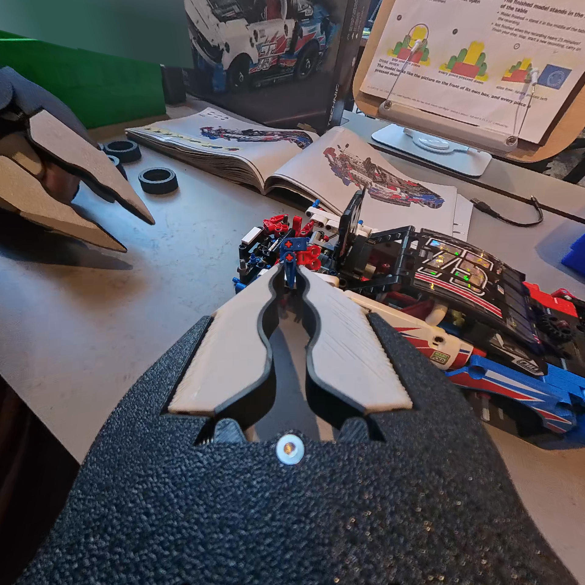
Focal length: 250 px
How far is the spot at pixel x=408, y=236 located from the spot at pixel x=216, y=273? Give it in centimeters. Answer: 17.1 cm
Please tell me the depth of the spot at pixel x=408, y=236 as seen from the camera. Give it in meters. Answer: 0.192 m
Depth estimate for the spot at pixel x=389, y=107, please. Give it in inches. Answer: 16.0 in
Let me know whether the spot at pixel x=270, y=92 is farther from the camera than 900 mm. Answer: no
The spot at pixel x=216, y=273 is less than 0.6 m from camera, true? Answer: yes
